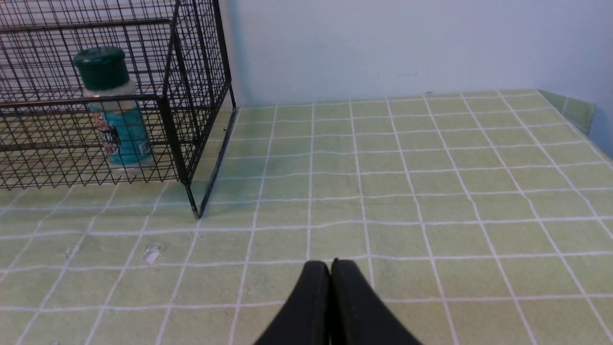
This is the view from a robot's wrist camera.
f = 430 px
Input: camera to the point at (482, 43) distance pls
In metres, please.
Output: Depth: 0.545 metres.
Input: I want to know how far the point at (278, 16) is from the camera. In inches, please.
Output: Approximately 20.5 inches.
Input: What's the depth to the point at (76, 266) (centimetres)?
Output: About 35.3 centimetres.
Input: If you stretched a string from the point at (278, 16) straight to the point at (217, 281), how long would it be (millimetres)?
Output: roughly 334 millimetres
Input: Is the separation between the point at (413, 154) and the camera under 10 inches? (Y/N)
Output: N
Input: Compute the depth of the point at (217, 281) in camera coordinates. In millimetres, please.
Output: Its depth is about 330 millimetres.
